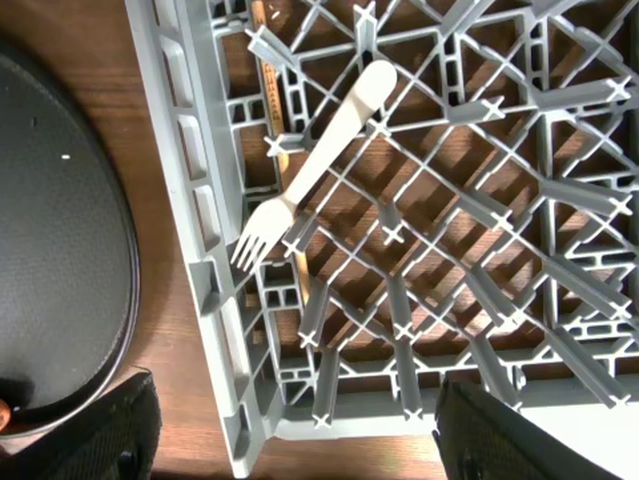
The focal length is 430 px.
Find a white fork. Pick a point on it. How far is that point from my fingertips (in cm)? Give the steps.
Where the fingertips would meet: pixel (297, 397), depth ≈ 9.5 cm
White fork: pixel (316, 160), depth ≈ 27.5 cm
Forward = object depth − fingertip depth = 27.5 − 9.5 = 18.0 cm
Right of the fingertips ≈ 1.1 cm
Down from the fingertips ≈ -8.4 cm
Straight-line distance = √(forward² + right² + down²) = √(18.0² + 1.1² + (-8.4)²) = 19.9 cm
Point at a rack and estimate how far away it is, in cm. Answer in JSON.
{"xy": [211, 268], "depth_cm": 25.0}
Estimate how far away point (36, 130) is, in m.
0.34
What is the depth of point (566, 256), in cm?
28.4
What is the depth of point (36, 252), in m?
0.36
